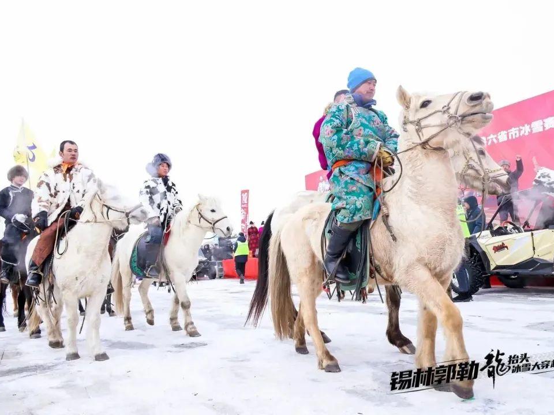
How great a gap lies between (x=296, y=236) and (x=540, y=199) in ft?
19.4

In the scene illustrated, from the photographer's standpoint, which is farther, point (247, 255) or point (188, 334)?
point (247, 255)

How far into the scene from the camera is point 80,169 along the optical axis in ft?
18.4

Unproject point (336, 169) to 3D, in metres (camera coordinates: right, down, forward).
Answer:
(0.49, -0.32, 3.56)

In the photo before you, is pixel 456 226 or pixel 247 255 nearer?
pixel 456 226

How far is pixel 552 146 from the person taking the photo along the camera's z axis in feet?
36.6

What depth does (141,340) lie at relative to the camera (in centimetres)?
546

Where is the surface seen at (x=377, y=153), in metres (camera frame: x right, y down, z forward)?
(0.79, -0.43, 3.38)

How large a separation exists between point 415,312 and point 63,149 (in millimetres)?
5525

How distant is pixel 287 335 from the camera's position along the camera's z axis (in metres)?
4.79

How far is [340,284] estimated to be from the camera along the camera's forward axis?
382 centimetres

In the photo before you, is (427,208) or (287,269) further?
(287,269)

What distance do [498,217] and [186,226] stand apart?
30.1 ft

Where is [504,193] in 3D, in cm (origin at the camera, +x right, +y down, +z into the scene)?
(170, -10, 320)

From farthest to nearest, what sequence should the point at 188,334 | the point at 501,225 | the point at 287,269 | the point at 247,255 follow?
the point at 247,255, the point at 501,225, the point at 188,334, the point at 287,269

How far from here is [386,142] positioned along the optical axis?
3.90 m

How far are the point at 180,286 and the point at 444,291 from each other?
13.5 feet

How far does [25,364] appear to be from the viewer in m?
4.31

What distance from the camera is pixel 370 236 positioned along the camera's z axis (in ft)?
11.1

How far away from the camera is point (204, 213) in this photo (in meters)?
6.35

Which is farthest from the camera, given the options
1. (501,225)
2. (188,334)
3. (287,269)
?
(501,225)

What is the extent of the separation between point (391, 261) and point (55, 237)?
382cm

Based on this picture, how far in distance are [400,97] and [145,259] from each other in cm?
470
